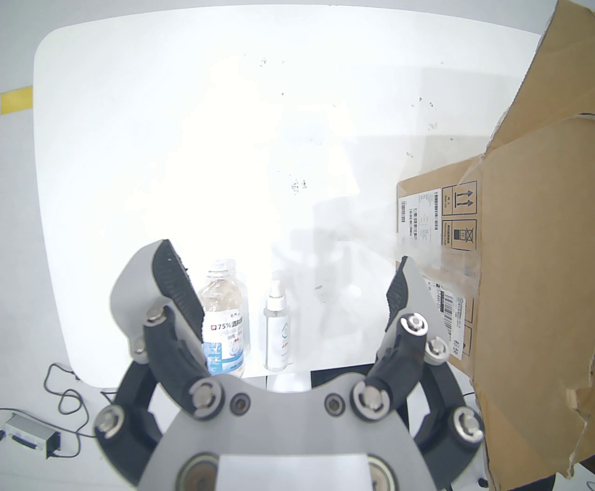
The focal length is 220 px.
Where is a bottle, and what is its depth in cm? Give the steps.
Pixel: (275, 312)
Edge pixels: (276, 280), (277, 371)
Span in pixels = √((277 − 276)² + (371 − 280)²) = 91 px
Physical span ≈ 14.0 cm
Depth = focal length × physical span / span in pixels = 220 × 14.0 / 91 = 33.8 cm
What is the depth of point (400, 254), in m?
0.36
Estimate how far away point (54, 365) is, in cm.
89.7
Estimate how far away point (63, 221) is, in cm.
32.5
